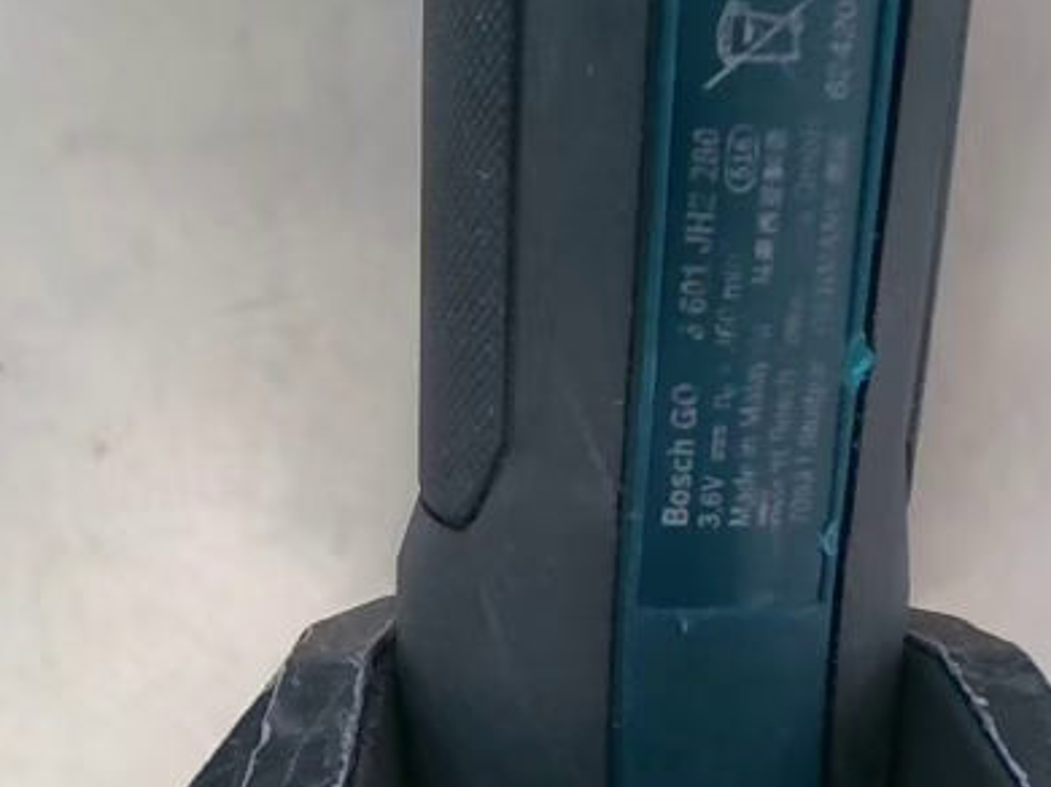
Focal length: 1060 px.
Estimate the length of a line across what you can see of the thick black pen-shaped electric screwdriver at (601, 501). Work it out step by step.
Real span: about 3.3 cm
Edges: (421, 494), (903, 513)
Apparent span = sqrt((903 - 421)^2 + (513 - 494)^2) = 482 px
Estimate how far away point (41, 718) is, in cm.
10.8
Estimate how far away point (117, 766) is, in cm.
10.9
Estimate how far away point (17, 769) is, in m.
0.110
